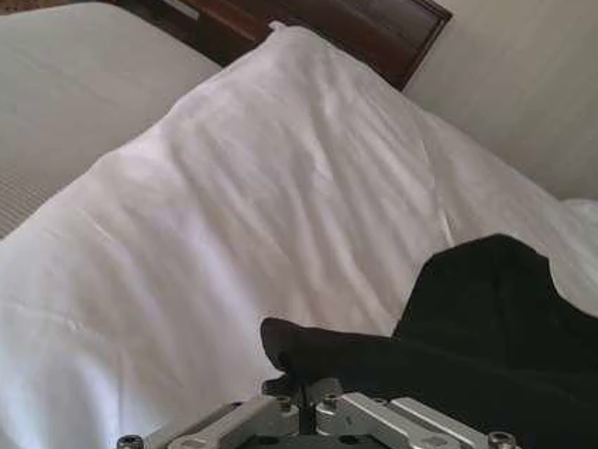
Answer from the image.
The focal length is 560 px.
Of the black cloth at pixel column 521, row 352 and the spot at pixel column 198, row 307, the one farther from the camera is the black cloth at pixel column 521, row 352.
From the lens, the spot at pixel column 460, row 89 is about 351.1 centimeters away.
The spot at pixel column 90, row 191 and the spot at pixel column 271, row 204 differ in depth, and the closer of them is the spot at pixel column 90, row 191.
